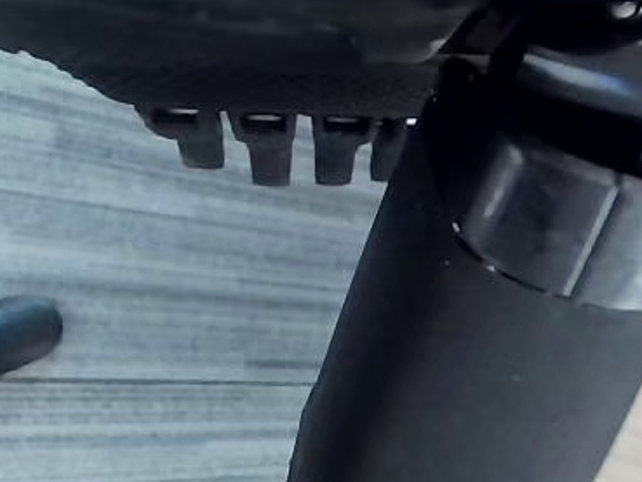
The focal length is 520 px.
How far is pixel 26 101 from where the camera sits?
1.902 ft

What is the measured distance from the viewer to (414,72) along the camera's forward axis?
61 millimetres

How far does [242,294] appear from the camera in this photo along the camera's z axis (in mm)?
637

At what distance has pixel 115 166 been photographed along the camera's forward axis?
603mm

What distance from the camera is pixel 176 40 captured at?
5.4 centimetres

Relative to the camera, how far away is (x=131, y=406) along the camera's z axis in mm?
569

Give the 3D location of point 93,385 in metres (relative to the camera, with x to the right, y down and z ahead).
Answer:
(-0.241, 0.154, 0.559)

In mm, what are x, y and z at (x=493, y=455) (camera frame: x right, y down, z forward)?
(15, 19, 45)

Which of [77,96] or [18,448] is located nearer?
[18,448]

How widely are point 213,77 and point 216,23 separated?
1.9cm

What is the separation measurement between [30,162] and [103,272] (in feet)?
0.44

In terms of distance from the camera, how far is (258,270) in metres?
0.65

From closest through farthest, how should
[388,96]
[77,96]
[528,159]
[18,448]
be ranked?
[528,159], [388,96], [18,448], [77,96]

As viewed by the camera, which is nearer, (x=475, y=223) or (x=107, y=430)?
(x=475, y=223)

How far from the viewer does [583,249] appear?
4.0 centimetres

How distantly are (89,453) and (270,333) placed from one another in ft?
0.75

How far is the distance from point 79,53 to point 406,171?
0.04 metres

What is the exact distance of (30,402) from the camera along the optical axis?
0.54 metres

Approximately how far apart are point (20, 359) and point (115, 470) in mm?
152

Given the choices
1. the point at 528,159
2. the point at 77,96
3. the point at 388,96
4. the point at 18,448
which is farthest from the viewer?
the point at 77,96

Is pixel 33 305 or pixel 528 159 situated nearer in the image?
pixel 528 159

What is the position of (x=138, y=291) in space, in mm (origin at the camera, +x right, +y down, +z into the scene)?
(-204, 57, 591)

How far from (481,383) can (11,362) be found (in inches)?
22.71
